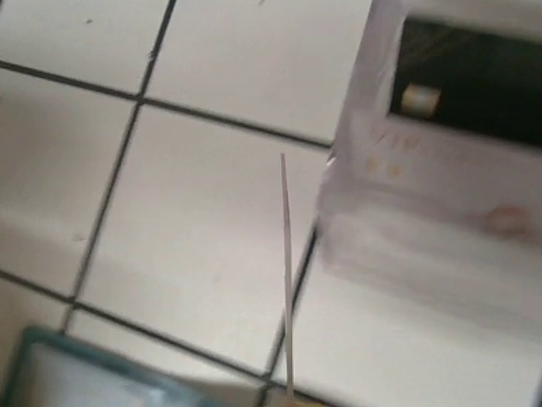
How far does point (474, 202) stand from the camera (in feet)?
0.675

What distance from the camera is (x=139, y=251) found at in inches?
9.65

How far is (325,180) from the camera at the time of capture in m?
0.226

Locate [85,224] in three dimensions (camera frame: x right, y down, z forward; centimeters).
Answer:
(-8.7, 1.0, 25.5)

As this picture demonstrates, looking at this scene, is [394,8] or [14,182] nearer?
[394,8]

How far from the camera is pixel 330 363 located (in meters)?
0.213

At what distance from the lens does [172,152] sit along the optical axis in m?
0.249

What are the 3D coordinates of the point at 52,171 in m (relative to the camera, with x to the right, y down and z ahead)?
(-0.106, -0.015, 0.265)

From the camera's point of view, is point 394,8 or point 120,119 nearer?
point 394,8

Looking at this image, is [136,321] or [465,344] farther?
[136,321]

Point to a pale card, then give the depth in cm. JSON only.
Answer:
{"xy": [458, 198], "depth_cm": 20.8}

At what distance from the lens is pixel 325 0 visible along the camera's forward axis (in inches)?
9.44

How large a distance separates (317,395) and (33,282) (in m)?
0.145

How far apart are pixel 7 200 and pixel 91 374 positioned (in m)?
0.100

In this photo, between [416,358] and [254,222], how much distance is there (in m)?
0.086

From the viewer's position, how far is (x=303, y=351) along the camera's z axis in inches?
8.52

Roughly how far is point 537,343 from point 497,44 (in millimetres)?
107

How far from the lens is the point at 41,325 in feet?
0.829

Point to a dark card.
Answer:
(534,88)
